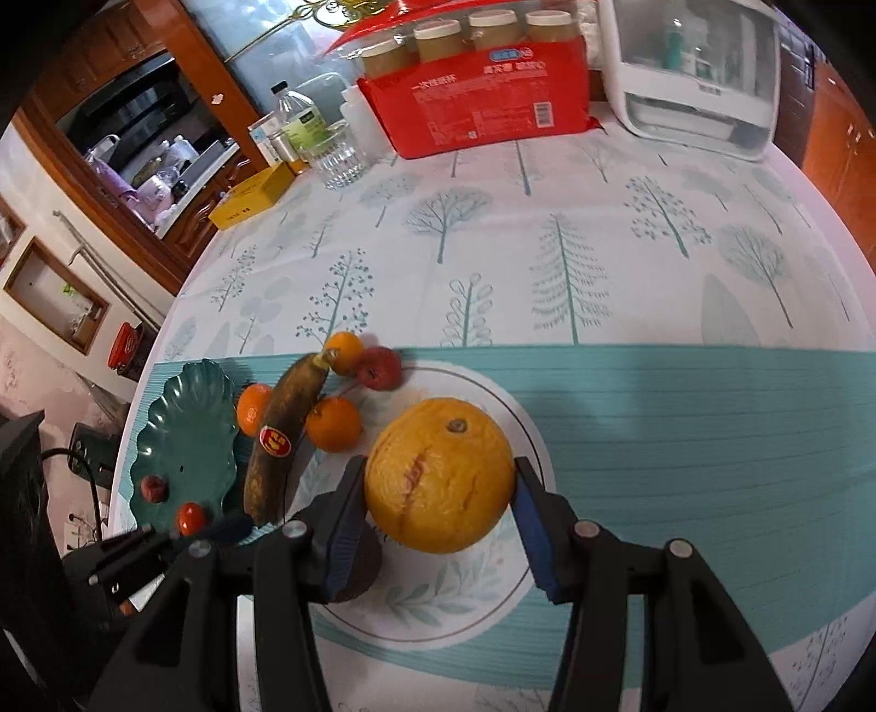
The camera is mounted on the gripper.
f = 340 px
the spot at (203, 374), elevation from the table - 2.2 centimeters.
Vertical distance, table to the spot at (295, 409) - 4.0 centimeters.
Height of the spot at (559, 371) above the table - 0.0 centimeters.
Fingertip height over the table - 7.8 centimeters.
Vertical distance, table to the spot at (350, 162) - 2.6 centimeters.
